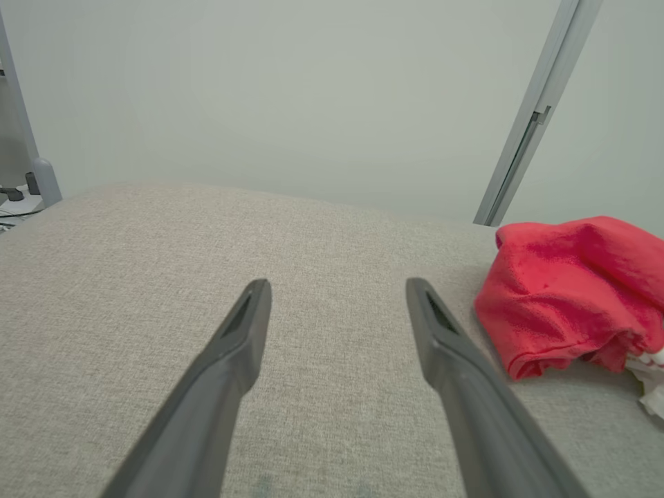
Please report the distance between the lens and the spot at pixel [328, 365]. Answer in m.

The spot at pixel [328, 365] has a depth from the camera of 0.213 m.

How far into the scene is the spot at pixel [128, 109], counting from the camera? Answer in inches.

The camera is separated from the spot at pixel [128, 109] by 27.2 in.

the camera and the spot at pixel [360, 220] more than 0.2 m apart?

yep

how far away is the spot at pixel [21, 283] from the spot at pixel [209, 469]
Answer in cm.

From the spot at pixel [209, 469] to the spot at pixel [21, 283] it is 28.8 cm.

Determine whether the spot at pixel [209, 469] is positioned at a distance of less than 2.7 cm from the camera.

nope

